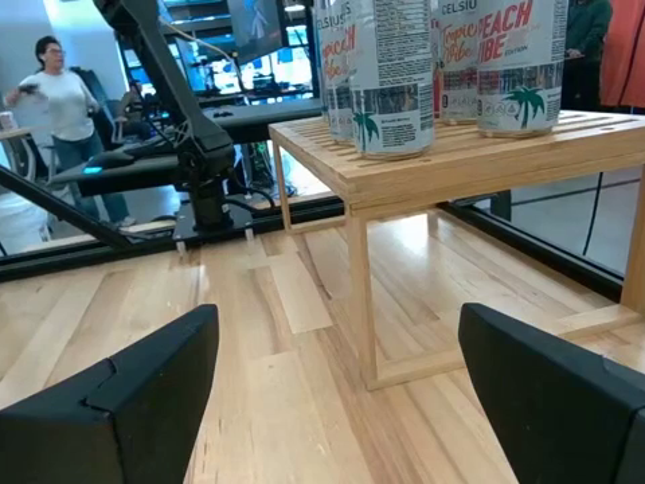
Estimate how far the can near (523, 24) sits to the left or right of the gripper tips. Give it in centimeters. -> right by 13.5
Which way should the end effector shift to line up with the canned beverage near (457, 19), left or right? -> right
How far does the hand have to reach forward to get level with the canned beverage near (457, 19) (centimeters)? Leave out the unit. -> 31.6
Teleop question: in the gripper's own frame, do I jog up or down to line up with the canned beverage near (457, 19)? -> up
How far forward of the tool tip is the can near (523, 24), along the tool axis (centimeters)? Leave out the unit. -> 22.1
